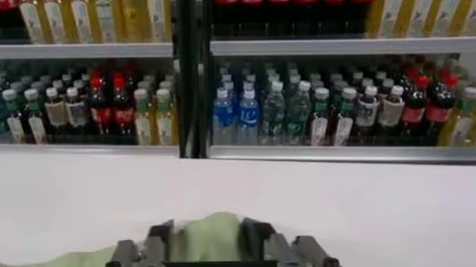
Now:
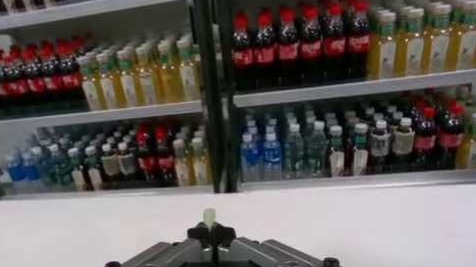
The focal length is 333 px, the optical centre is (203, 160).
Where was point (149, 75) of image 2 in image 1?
[109, 4]
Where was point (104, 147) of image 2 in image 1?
[49, 92]
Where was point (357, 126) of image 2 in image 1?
[345, 91]
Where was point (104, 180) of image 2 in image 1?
[48, 132]
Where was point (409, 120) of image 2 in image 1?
[401, 89]
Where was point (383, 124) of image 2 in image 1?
[373, 91]
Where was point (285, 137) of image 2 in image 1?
[264, 96]
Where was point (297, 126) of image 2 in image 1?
[279, 85]
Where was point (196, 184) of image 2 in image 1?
[159, 144]
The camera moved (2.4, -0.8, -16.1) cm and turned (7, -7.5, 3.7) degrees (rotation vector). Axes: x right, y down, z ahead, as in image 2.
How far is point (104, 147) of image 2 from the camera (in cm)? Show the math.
In image 1: (49, 92)
Lens distortion: small
With the camera's turn undone = (49, 92) rotated by (-7, 7.5, -3.7) degrees = (99, 144)
Disparity in x = 99 - 104 = -5 px, too small to triangulate
Estimated depth ≈ 128.5 cm
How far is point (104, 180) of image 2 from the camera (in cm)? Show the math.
In image 1: (48, 132)
Lens distortion: small
With the camera's turn undone = (48, 132) rotated by (-7, 7.5, -3.7) degrees = (98, 181)
Disparity in x = 98 - 104 = -6 px, too small to triangulate
Estimated depth ≈ 134.0 cm
